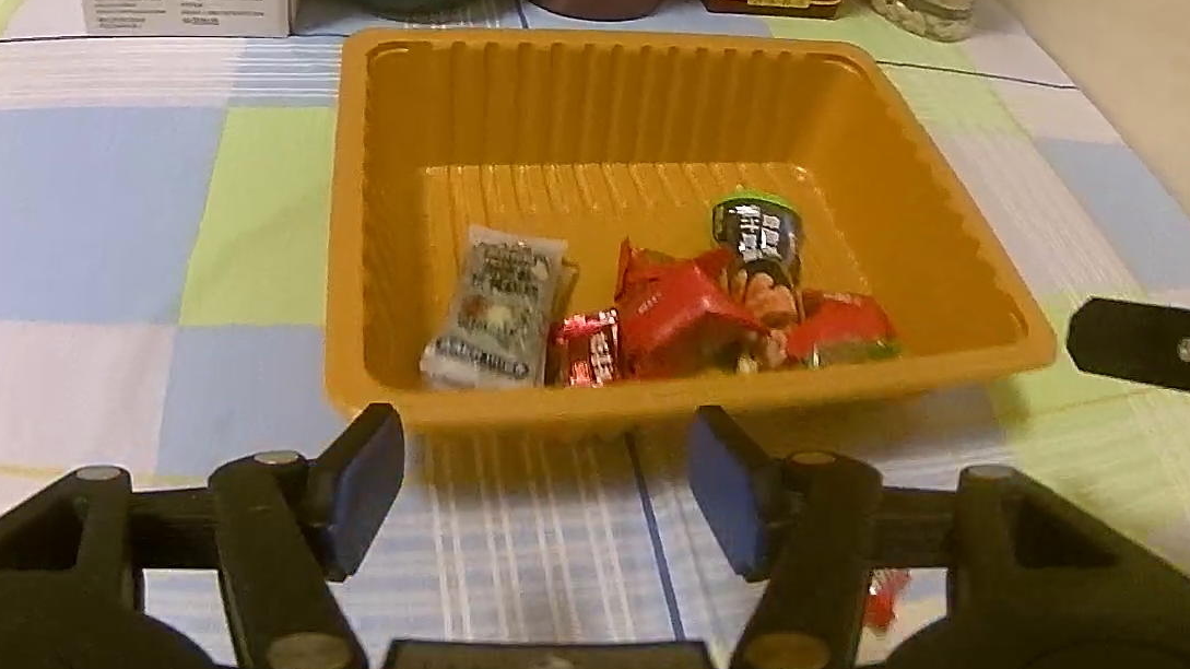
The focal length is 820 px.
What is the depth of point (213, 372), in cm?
29.4
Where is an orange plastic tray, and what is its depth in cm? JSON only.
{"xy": [460, 77], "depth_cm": 37.8}
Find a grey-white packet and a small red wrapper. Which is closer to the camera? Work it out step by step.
Grey-white packet: at (493, 310), depth: about 30.8 cm
Small red wrapper: at (886, 598), depth: about 25.5 cm
Compare the depths: 25.5 < 30.8
Closer: small red wrapper
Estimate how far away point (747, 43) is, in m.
0.400
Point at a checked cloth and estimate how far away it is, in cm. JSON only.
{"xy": [79, 210], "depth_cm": 33.8}
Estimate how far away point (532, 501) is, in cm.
28.0
